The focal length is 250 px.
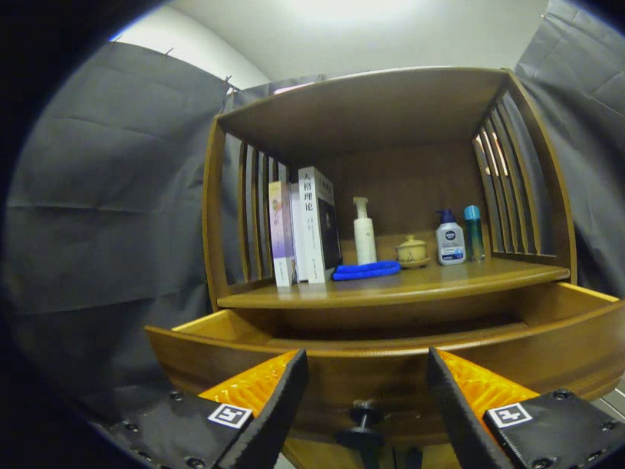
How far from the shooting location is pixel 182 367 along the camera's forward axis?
206 mm

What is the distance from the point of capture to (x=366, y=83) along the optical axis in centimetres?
34.9

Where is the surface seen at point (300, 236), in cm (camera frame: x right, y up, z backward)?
(-2.6, -0.5, -53.1)

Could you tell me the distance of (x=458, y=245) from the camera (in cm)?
47.9

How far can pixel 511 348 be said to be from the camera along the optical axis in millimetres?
112

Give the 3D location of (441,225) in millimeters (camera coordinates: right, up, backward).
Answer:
(284, 28, -507)

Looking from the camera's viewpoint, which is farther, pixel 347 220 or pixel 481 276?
pixel 347 220

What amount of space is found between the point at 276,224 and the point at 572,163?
1202mm

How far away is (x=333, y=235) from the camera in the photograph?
1.994ft

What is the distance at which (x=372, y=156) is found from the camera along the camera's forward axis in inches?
26.22

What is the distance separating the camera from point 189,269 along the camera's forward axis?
0.961 m

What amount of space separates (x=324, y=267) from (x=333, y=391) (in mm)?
358

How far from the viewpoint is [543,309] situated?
0.738 feet

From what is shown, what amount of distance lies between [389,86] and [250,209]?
0.405m

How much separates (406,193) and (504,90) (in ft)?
1.318

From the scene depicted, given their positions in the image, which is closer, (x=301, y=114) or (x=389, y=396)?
(x=389, y=396)

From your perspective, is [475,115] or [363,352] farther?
[475,115]

